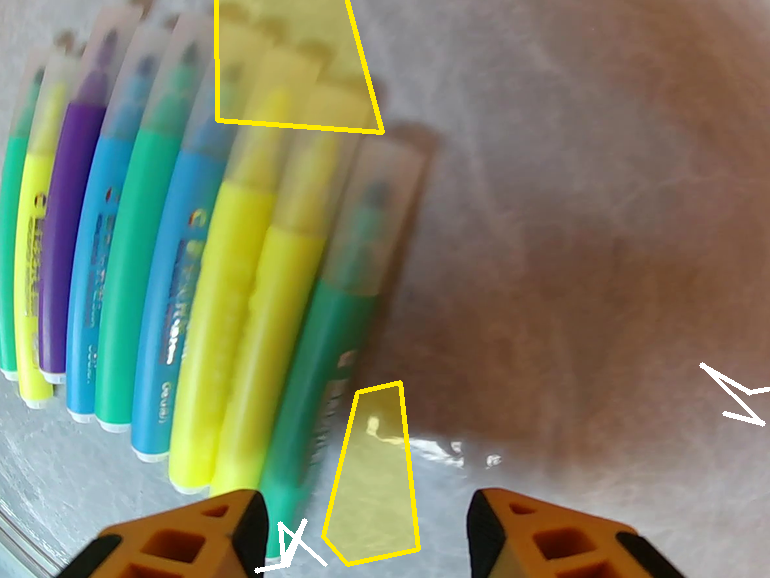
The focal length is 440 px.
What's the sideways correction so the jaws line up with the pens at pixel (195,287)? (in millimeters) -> 44 mm left
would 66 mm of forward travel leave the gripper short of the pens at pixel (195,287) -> no
